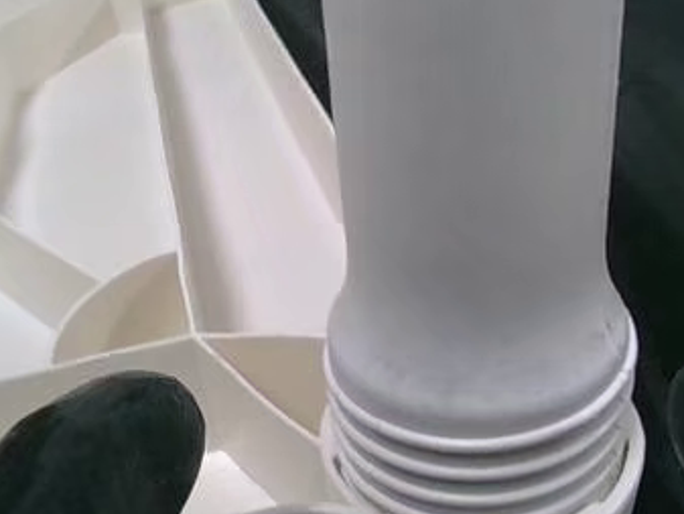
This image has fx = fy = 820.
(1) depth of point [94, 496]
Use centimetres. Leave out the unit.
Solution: 7.1
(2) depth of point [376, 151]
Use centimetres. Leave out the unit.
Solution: 9.6
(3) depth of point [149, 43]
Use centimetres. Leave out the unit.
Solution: 41.6
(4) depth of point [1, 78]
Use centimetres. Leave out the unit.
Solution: 36.8
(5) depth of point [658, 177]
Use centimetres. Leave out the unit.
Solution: 25.0
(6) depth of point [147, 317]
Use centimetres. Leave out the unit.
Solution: 18.9
